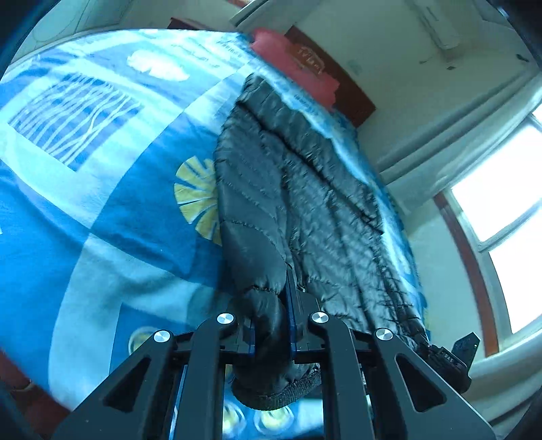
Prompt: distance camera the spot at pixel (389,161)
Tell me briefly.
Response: 115.8 centimetres, roughly.

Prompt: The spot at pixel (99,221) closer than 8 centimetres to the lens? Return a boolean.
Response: False

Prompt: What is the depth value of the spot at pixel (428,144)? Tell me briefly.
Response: The depth is 89.7 centimetres.

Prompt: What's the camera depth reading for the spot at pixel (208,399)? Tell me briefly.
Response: About 4.0 centimetres.

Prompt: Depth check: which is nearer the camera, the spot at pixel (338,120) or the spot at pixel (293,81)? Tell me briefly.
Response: The spot at pixel (293,81) is the nearer one.

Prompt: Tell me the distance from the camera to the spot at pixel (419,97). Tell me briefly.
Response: Estimated at 120.6 centimetres.

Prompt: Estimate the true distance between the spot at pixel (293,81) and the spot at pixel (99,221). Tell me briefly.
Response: Close to 146.0 centimetres.

